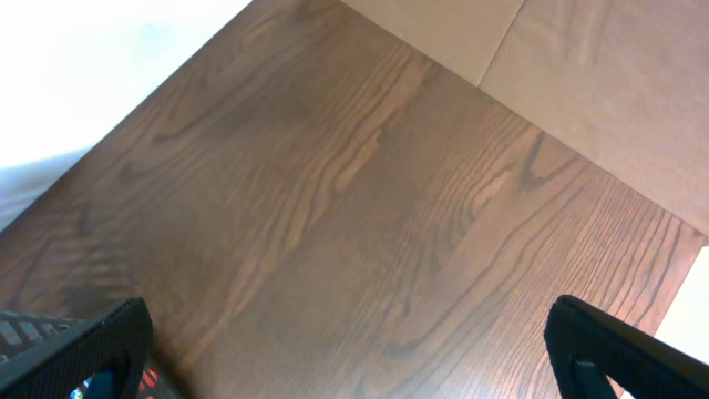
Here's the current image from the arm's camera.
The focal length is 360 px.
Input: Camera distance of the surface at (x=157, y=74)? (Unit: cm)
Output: 58 cm
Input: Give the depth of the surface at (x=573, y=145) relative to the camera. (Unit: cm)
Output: 55 cm
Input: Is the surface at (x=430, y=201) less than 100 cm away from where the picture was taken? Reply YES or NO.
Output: YES
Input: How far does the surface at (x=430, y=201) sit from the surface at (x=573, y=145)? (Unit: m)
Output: 0.24 m
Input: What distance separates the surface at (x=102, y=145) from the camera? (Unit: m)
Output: 0.57 m
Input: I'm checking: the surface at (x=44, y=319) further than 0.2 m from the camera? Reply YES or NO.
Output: YES
